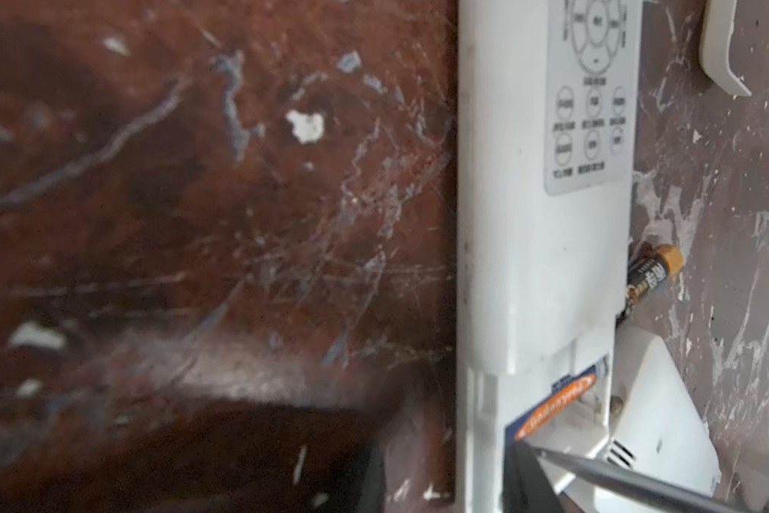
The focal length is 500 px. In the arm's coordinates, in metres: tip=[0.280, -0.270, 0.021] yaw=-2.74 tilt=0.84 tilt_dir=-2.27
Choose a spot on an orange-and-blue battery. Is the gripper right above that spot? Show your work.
Orange-and-blue battery: pixel (552, 405)
Spot straight below the gripper: (400, 447)
Gap right in the picture ≈ 0.034 m
Gap up in the picture ≈ 0.000 m
Picture right, in the arm's axes = (cos(yaw), sin(yaw)) = (cos(-2.74), sin(-2.74)) = (-0.920, -0.391)
Picture up, in the arm's axes = (-sin(yaw), cos(yaw)) = (0.391, -0.920)
Move = gap right × picture right + gap up × picture up = 0.034 × (-0.920, -0.391) + 0.000 × (0.391, -0.920) = (-0.031, -0.013) m
Target = tip + move = (0.280, -0.270) + (-0.031, -0.013) = (0.249, -0.283) m
Length of the move = √((-0.031)² + (-0.013)²) = 0.034 m
Lined up (within 0.02 m)? 0.034 ≥ 0.02, so no
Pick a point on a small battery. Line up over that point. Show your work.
Small battery: pixel (651, 278)
Spot straight below the gripper: (400, 447)
Gap right in the picture ≈ 0.096 m
Gap up in the picture ≈ 0.014 m
Picture right, in the arm's axes = (cos(yaw), sin(yaw)) = (cos(-2.74), sin(-2.74)) = (-0.920, -0.391)
Picture up, in the arm's axes = (-sin(yaw), cos(yaw)) = (0.391, -0.920)
Move = gap right × picture right + gap up × picture up = 0.096 × (-0.920, -0.391) + 0.014 × (0.391, -0.920) = (-0.083, -0.050) m
Target = tip + move = (0.280, -0.270) + (-0.083, -0.050) = (0.197, -0.320) m
Length of the move = √((-0.083)² + (-0.050)²) = 0.097 m
Lined up to begin with (within 0.02 m)? 0.097 ≥ 0.02, so no
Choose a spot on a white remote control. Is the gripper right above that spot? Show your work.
White remote control: pixel (545, 244)
Spot straight below the gripper: (400, 447)
Gap right in the picture ≈ 0.024 m
Gap up in the picture ≈ 0.038 m
Picture right, in the arm's axes = (cos(yaw), sin(yaw)) = (cos(-2.74), sin(-2.74)) = (-0.920, -0.391)
Picture up, in the arm's axes = (-sin(yaw), cos(yaw)) = (0.391, -0.920)
Move = gap right × picture right + gap up × picture up = 0.024 × (-0.920, -0.391) + 0.038 × (0.391, -0.920) = (-0.007, -0.044) m
Target = tip + move = (0.280, -0.270) + (-0.007, -0.044) = (0.273, -0.314) m
Length of the move = √((-0.007)² + (-0.044)²) = 0.045 m
Lined up (within 0.02 m)? 0.045 ≥ 0.02, so no
